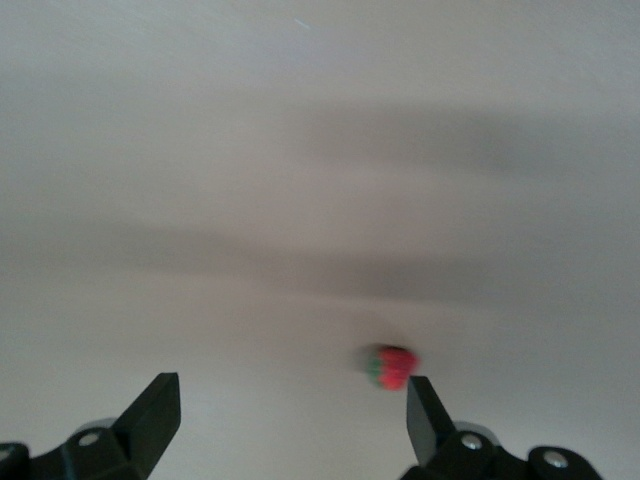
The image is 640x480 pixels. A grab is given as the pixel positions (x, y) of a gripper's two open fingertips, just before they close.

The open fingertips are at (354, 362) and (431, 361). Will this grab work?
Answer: No

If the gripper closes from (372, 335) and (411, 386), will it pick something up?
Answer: Yes

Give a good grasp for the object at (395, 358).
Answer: [[377, 344], [401, 380]]

